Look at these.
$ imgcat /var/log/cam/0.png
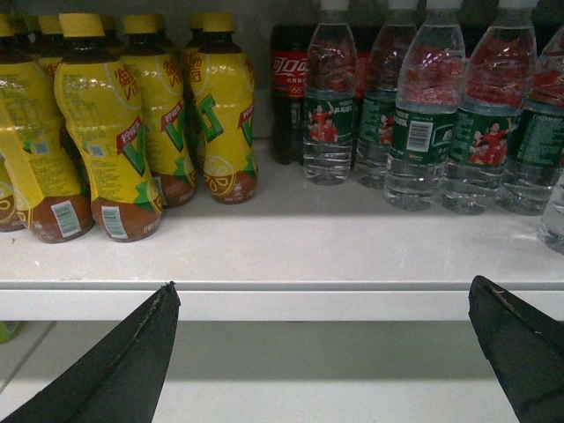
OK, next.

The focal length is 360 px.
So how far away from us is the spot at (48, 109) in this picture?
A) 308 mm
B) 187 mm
A) 308 mm
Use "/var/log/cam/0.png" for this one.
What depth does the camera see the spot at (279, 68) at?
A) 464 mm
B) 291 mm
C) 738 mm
A) 464 mm
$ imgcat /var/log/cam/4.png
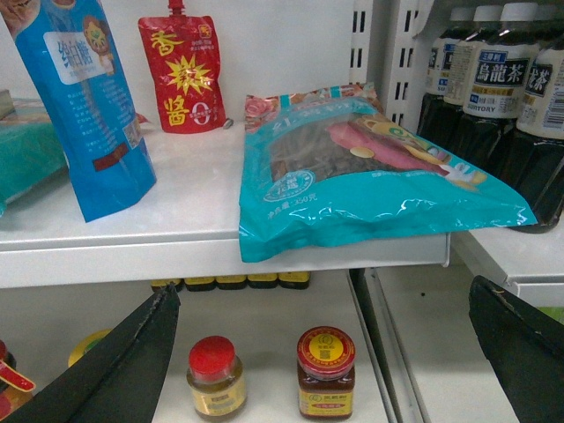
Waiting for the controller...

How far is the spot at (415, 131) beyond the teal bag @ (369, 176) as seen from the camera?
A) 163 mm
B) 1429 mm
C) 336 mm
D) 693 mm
C) 336 mm
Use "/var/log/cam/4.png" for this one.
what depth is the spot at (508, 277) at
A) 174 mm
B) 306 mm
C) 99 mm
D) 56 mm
B) 306 mm
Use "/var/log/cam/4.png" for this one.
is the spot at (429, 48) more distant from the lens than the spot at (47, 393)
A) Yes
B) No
A) Yes
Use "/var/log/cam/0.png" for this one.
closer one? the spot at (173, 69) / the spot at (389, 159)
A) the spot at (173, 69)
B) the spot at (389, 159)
A) the spot at (173, 69)
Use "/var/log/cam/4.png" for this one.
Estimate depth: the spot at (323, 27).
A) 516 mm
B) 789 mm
A) 516 mm
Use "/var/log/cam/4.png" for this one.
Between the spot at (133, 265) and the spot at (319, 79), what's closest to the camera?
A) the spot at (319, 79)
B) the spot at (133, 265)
B) the spot at (133, 265)
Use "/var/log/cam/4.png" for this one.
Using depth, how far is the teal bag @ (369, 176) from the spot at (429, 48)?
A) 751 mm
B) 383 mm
B) 383 mm
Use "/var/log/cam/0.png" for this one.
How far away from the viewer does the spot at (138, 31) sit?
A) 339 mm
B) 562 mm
A) 339 mm
